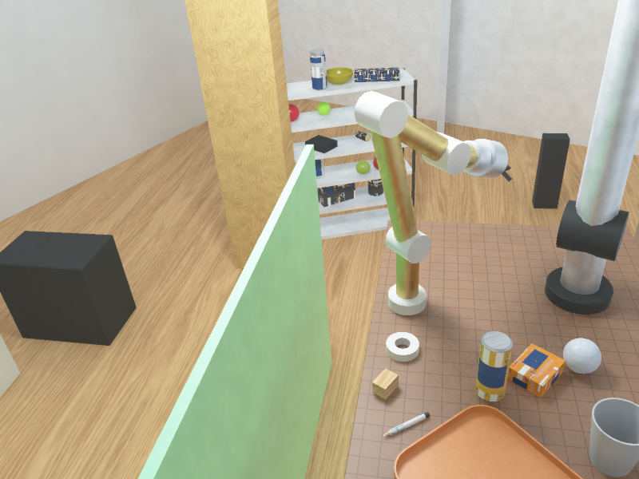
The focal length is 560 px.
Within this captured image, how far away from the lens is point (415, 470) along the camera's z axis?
927mm

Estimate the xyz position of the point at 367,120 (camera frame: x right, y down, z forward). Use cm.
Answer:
(8.3, -20.9, 97.9)

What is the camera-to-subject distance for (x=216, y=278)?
244.4cm

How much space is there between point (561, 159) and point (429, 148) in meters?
1.776

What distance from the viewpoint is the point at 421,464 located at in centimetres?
93.6

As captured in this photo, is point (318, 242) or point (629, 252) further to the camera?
point (318, 242)

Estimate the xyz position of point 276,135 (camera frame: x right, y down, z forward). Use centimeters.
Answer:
(-15.9, -38.9, 208.9)

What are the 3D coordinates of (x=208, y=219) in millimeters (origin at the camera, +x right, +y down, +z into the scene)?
(-572, -105, 2876)

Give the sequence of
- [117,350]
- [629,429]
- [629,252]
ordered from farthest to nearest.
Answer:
[117,350]
[629,252]
[629,429]

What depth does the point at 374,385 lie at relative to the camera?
1060 millimetres

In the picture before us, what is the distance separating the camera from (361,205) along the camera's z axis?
2577mm

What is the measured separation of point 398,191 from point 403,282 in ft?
0.777

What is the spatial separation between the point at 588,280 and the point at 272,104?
1254 millimetres

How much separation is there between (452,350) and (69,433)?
1318 mm

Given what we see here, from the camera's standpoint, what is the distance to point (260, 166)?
85.68 inches

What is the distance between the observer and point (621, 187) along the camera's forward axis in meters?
1.076

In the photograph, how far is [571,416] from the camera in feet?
3.272

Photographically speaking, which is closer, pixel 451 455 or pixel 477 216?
pixel 451 455

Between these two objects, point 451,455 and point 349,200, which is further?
point 349,200

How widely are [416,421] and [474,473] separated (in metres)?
0.132

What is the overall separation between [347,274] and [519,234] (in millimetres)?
1015

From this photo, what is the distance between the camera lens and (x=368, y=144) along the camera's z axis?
2470 millimetres

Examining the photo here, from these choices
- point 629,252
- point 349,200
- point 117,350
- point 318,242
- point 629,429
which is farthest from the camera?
point 349,200
